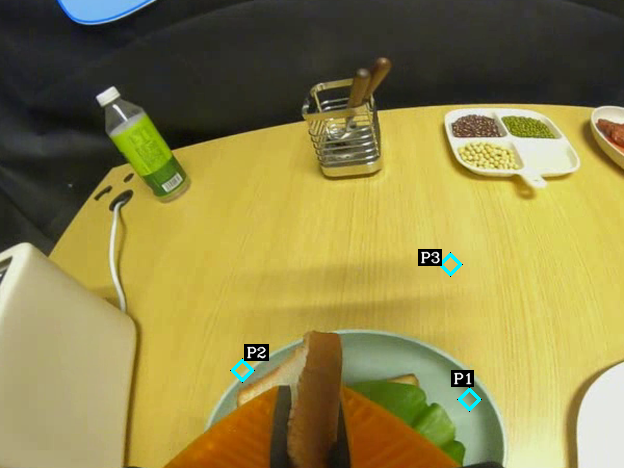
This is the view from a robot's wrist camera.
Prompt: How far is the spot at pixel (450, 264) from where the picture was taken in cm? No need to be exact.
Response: 28

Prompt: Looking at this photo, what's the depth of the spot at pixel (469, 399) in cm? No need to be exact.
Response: 18

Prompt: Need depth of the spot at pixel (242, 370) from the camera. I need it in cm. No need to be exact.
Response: 25

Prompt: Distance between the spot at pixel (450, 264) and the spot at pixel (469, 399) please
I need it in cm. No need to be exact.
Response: 14

